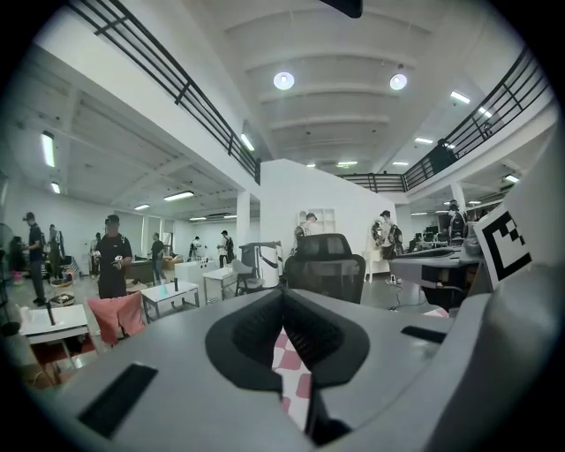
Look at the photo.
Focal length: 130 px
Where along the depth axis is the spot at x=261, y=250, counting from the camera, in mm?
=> Approximately 2547 millimetres.
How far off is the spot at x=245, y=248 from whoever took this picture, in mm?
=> Approximately 2576 millimetres.
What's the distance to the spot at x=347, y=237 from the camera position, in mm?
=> Approximately 3460 millimetres.
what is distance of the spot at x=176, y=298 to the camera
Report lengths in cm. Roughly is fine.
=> Approximately 131 centimetres.
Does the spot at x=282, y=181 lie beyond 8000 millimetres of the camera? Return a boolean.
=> False
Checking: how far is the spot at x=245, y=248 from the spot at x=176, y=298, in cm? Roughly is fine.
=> Approximately 149 centimetres.
